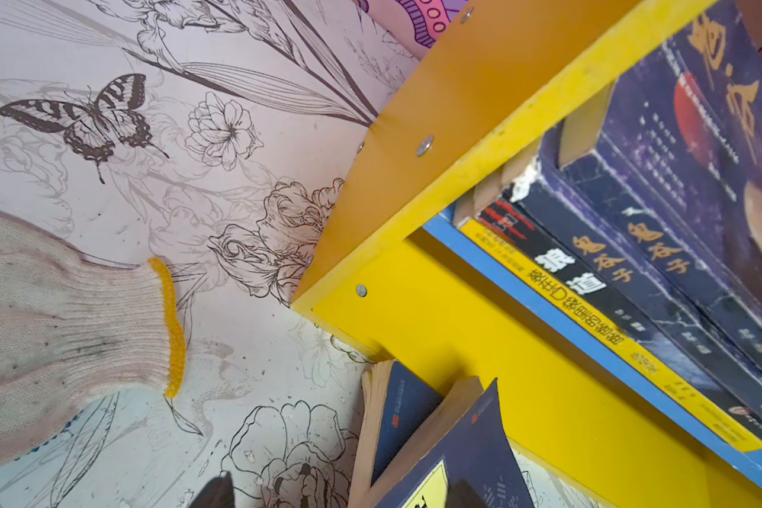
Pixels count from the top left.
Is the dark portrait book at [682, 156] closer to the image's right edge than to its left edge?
yes
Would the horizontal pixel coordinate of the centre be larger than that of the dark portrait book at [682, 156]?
no
